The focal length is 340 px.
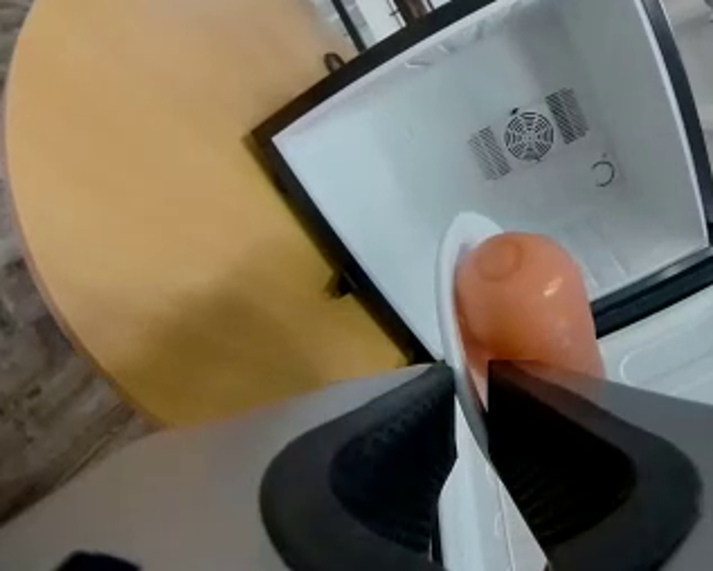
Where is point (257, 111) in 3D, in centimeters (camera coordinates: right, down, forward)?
(-14.6, -22.6, 43.6)

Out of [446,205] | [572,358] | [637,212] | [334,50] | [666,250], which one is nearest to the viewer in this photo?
[572,358]

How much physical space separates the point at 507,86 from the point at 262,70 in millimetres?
382

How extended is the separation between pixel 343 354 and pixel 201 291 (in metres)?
0.18

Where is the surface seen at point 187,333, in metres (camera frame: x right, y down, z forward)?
(-0.137, 0.042, 0.289)

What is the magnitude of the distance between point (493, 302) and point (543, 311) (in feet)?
0.05

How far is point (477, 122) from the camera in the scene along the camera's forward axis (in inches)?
18.28

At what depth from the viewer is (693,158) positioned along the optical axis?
228mm

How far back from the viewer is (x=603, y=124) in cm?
39.4

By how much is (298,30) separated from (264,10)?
3.94 inches

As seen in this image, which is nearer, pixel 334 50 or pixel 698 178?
pixel 698 178

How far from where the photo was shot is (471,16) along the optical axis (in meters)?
0.23

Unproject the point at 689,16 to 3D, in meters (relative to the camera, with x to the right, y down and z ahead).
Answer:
(2.741, -2.227, 1.343)

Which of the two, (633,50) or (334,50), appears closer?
(633,50)

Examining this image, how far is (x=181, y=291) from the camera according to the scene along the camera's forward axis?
11.64 inches

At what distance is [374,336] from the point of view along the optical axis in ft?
1.60

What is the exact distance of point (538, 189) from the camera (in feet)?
1.63

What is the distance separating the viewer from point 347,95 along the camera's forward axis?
12.60 inches

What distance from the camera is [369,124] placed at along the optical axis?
521 millimetres

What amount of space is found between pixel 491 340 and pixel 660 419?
56mm

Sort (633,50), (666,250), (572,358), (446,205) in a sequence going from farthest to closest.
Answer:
1. (446,205)
2. (666,250)
3. (633,50)
4. (572,358)

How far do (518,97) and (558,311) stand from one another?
47.1cm

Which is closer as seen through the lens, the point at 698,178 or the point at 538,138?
the point at 698,178
